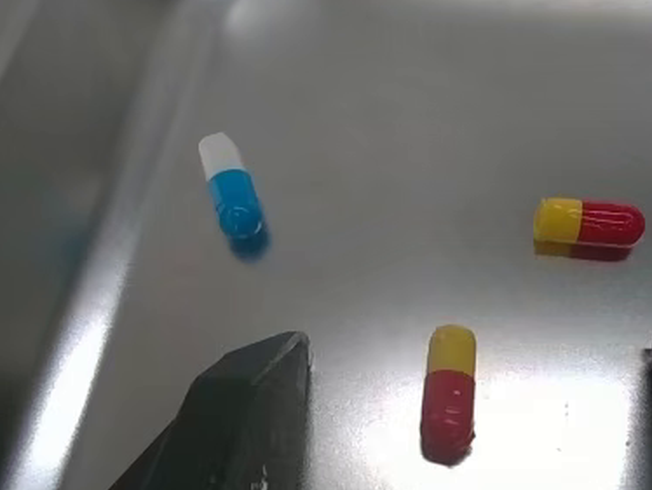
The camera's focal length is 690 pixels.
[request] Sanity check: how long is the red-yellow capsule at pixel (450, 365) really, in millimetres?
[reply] About 19 mm
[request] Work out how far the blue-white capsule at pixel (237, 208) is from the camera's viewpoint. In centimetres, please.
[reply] About 11.0 cm
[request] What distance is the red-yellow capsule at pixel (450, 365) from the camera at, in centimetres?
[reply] About 9.7 cm
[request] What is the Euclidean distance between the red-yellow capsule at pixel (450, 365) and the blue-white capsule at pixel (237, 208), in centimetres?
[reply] About 4.3 cm
